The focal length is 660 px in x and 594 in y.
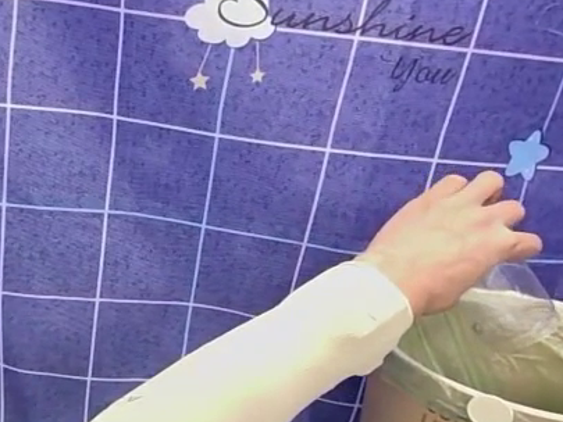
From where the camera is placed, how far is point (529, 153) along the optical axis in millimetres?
695

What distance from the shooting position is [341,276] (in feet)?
1.426

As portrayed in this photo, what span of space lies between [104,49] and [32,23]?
73mm

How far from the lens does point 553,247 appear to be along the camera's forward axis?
750 mm

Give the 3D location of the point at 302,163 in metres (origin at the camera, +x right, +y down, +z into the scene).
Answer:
(0.018, -0.048, 0.639)

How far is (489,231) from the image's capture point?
1.603ft

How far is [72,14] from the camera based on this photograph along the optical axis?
60.9cm

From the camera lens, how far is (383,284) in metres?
0.428

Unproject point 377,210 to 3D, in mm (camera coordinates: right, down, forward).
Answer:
(89, 1, 661)

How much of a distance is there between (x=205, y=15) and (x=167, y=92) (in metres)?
0.083

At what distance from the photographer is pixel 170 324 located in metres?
0.729

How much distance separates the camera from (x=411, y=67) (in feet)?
2.052

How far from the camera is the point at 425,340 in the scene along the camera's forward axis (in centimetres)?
68.8

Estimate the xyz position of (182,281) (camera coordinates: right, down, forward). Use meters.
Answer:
(-0.108, 0.086, 0.714)
